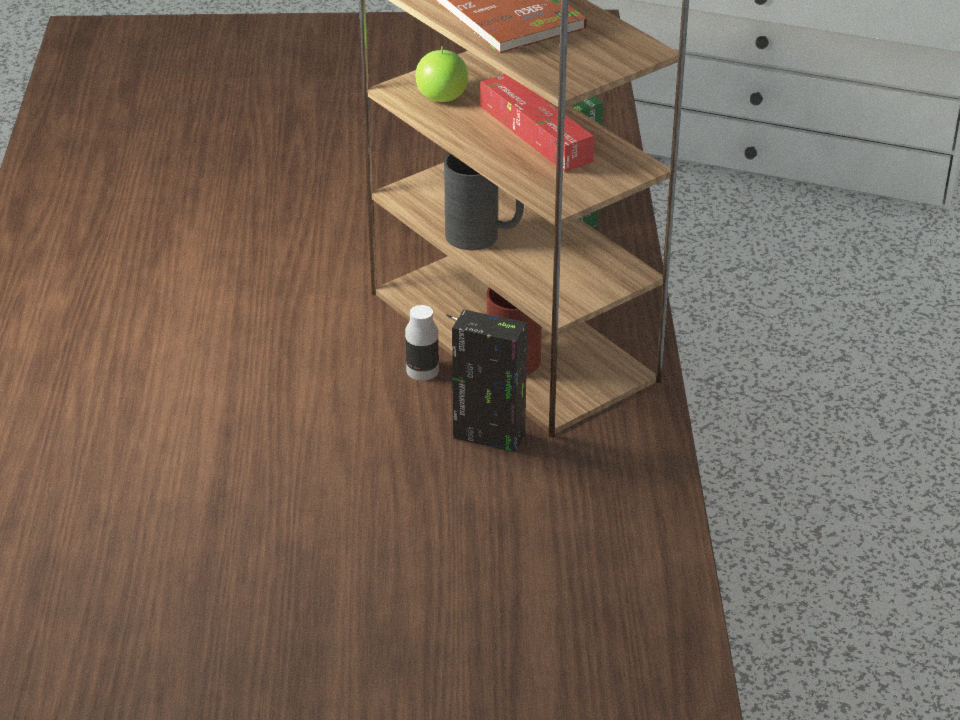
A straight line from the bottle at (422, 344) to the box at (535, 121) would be 0.34 metres long.
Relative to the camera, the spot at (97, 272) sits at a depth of 2.70 metres.
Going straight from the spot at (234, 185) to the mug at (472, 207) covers 0.60 metres.
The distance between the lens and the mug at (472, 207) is 2.41 metres.
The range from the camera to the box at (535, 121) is 2.33 metres.
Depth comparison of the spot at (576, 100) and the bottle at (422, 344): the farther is the bottle at (422, 344).
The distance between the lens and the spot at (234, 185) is 2.89 metres.
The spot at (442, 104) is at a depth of 2.43 metres.
